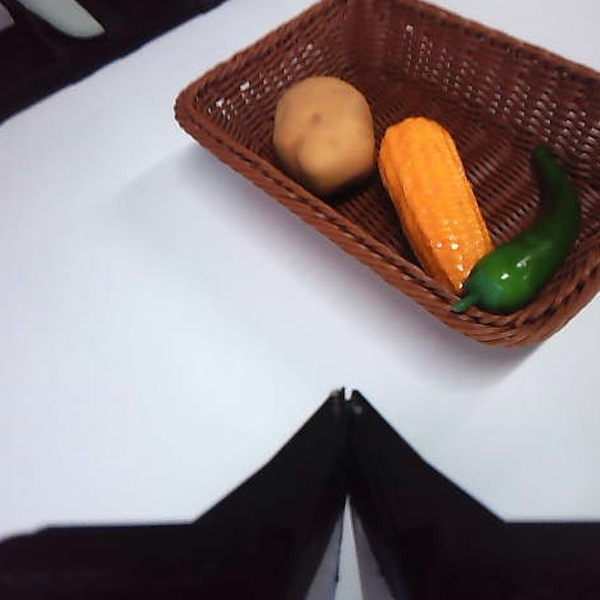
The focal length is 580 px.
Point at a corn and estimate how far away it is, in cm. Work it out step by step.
Position in the image: (427, 183)
Edge pixels: (400, 219), (472, 188)
Size in pixels = √((472 - 400)² + (219 - 188)²) = 78 px
Actual size ≈ 4.4 cm
Distance from the camera = focal length · actual size / size in pixels = 580 · 4.4 / 78 = 32.7 cm
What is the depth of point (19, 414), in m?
0.346
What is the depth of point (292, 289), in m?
0.374
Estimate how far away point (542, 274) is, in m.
0.302
